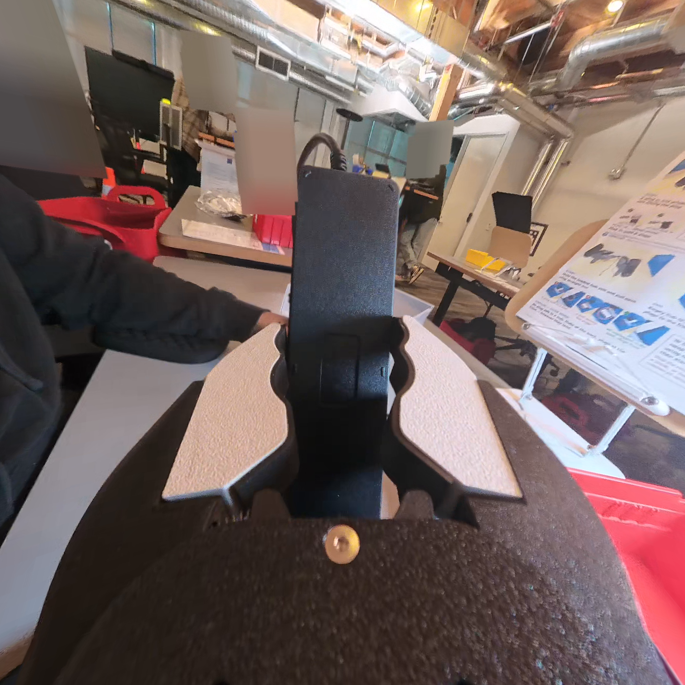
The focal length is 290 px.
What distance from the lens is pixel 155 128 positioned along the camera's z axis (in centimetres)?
448.6

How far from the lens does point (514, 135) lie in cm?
433.9

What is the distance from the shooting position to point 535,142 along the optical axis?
452.1 cm

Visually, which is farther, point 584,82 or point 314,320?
point 584,82

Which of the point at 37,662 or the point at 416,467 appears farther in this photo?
the point at 416,467

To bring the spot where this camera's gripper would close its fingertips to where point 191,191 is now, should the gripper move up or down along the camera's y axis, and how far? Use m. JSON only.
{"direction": "up", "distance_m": 0.775}

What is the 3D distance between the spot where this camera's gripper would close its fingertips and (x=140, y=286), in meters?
0.383

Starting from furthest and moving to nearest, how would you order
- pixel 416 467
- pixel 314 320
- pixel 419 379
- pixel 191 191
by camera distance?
1. pixel 191 191
2. pixel 314 320
3. pixel 419 379
4. pixel 416 467

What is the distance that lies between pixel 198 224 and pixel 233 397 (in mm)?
1044

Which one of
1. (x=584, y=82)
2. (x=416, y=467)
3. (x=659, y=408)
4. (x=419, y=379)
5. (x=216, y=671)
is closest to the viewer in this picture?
(x=216, y=671)

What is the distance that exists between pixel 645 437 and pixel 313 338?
9.978 feet

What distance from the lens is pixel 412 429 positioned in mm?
75

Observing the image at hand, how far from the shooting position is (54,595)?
0.047 metres

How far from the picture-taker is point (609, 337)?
1.384 feet

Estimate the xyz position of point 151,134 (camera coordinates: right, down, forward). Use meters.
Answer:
(-2.965, -3.219, 4.452)

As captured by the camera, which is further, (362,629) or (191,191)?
(191,191)

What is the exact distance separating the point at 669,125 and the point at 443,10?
2909 mm

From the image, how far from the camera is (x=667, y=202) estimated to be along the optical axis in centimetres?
43.6

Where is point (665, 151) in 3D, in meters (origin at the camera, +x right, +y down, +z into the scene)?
(3.736, -2.214, 3.323)

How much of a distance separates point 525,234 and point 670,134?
3.364m

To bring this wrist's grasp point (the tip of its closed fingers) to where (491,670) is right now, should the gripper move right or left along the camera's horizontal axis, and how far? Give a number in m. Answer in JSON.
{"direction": "right", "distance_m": 0.020}

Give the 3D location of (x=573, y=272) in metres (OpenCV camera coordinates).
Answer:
(0.397, -0.121, 0.494)

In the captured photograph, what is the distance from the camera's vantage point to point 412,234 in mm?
3849

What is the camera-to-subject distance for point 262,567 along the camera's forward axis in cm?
4.7

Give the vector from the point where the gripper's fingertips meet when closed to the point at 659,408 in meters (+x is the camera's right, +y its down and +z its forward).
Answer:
(0.390, 0.089, 0.210)

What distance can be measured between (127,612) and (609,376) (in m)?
0.524

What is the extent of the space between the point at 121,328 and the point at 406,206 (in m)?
3.650
